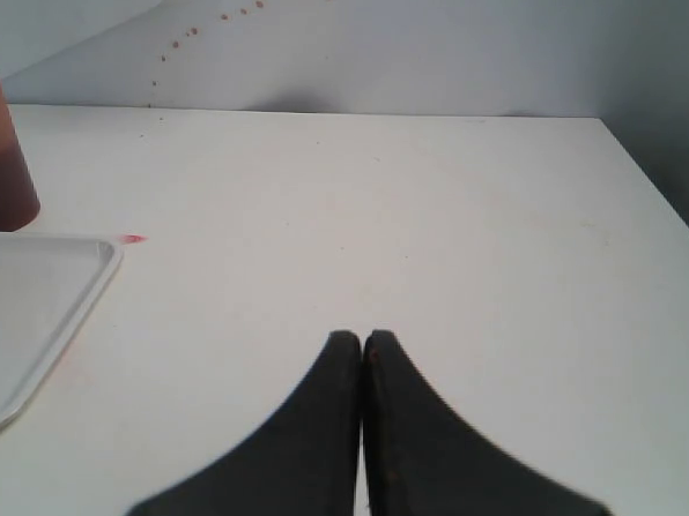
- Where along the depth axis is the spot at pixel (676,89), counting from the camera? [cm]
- 68.4 cm
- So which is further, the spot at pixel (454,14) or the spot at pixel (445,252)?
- the spot at pixel (454,14)
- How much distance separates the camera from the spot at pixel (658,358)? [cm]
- 36.9 cm
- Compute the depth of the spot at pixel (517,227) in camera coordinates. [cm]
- 49.7 cm
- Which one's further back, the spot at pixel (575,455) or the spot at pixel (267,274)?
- the spot at pixel (267,274)
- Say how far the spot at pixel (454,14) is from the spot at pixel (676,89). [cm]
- 28.7 cm
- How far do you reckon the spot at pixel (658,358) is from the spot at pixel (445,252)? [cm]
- 16.8 cm
